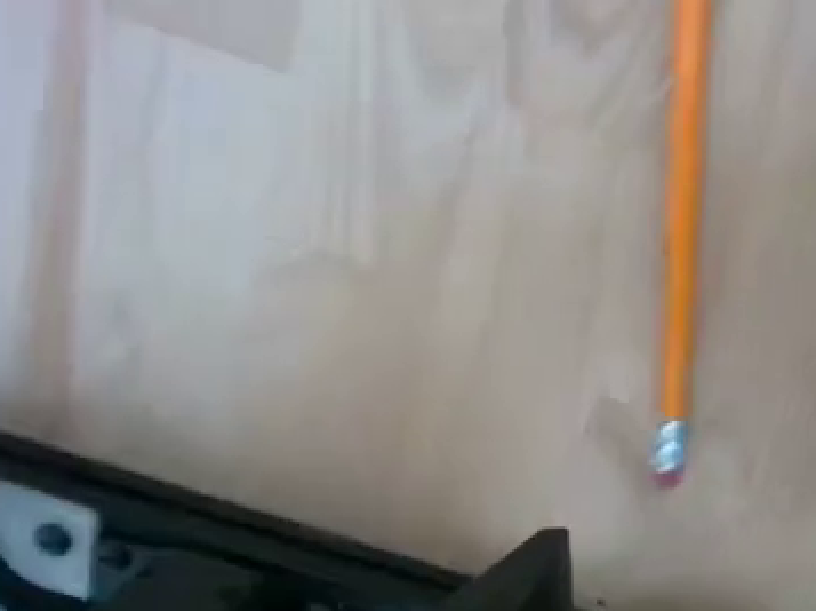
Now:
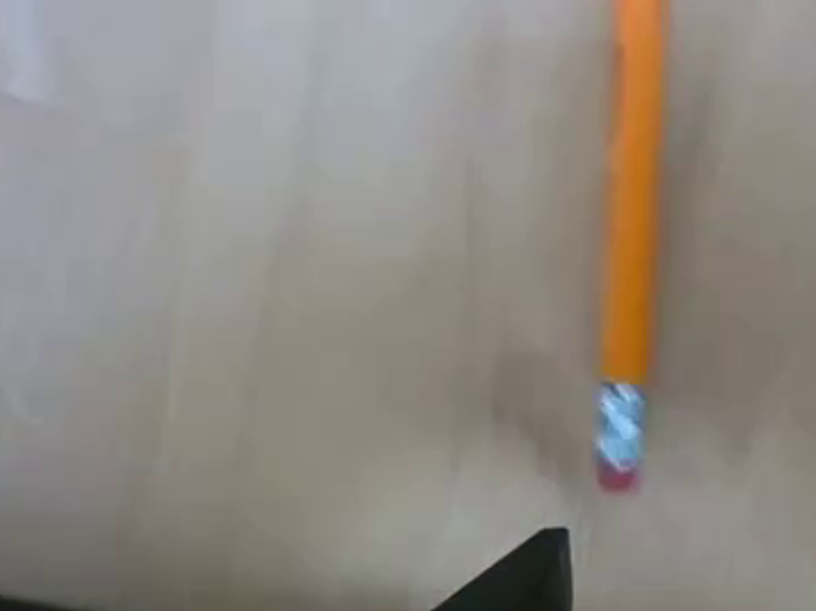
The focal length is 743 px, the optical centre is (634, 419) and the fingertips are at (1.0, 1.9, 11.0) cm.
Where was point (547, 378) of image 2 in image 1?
[625, 417]
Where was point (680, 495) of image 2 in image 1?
[709, 492]
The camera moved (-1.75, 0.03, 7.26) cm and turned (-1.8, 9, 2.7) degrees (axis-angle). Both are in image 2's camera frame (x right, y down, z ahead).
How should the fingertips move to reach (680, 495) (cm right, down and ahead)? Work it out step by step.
In image 1: (709, 492)
Lens distortion: small
Corrected for the turn = (709, 492) rotated by (1.8, -9, -2.7) degrees = (595, 467)
Disparity in x = 595 - 680 = -85 px
Pixels from centre = 595 - 634 = -39 px
Depth = (focal length * move right - pixels from centre * move ahead) / disparity = (743 * (-1.75) - (-39) * 7.26) / (-85) = (-1300.25 - (-283.14)) / (-85) = -1017.11 / (-85) = 12.0 cm
Right of the camera = (x - centre x) * depth / focal length = (680 - 634) * 12.0 / 743 = 0.7 cm
Down from the camera = (y - centre y) * depth / focal length = (495 - 419) * 12.0 / 743 = 1.2 cm
From the fingertips = (right, down, depth) - fingertips = (0.7, 1.2, 12.0) - (1.0, 1.9, 11.0) = (-0.3, -0.7, 1.0) cm
Between the fingers? maybe
